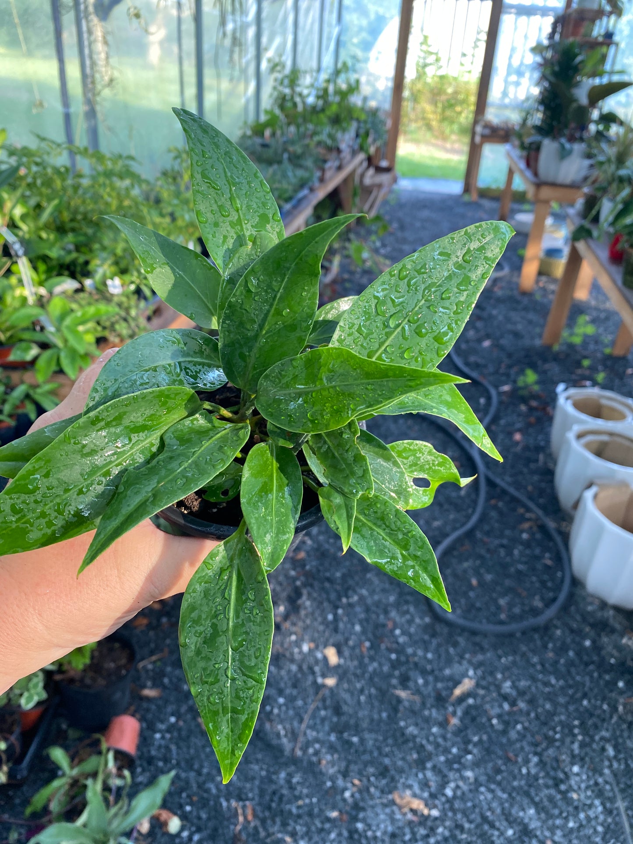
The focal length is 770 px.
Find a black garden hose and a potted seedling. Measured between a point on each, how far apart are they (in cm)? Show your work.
Black garden hose: pixel (477, 516), depth ≈ 215.2 cm
Potted seedling: pixel (93, 800), depth ≈ 138.8 cm
Offset in the image plane ≈ 95.3 cm
Depth offset = 215.2 − 138.8 = 76.4 cm
Total distance = √(offset in the image plane² + depth offset²) = √(95.3² + 76.4²) = 122.1 cm
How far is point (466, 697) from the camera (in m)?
1.729
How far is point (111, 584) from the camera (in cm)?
92.0
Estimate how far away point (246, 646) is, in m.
0.816
